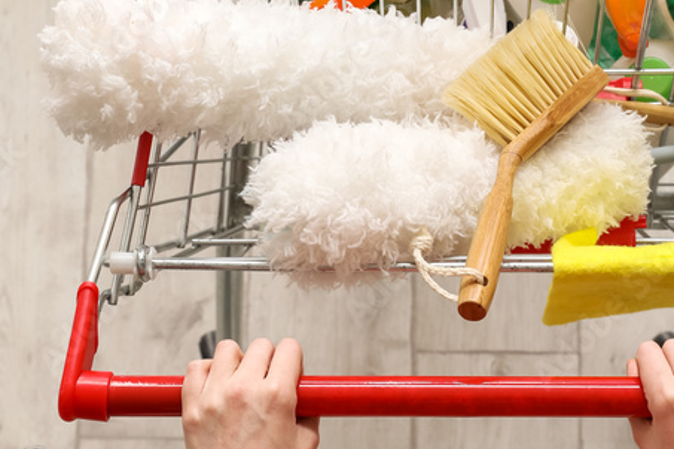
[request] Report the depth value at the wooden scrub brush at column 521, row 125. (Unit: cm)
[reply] 97 centimeters.
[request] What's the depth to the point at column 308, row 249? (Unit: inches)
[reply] 37 inches.
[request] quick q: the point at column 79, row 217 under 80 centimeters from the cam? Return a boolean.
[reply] False
